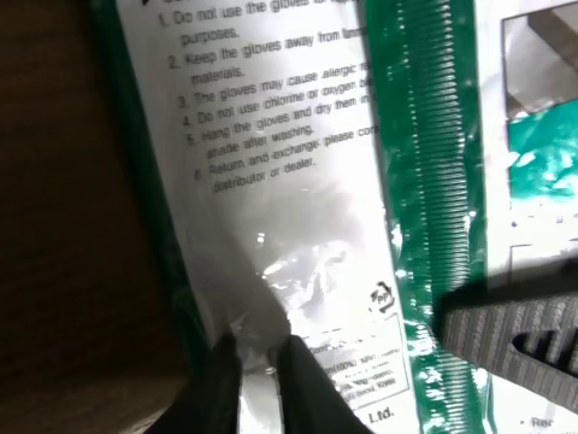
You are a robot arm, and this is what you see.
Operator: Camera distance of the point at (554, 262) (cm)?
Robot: 9.8 centimetres
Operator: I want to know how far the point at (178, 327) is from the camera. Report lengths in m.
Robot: 0.084 metres
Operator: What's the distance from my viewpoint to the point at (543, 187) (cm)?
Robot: 9.6 centimetres
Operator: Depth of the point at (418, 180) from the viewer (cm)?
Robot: 9.0 centimetres
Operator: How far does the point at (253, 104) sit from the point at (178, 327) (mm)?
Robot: 50 millimetres
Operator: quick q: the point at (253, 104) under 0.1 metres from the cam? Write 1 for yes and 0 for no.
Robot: 1
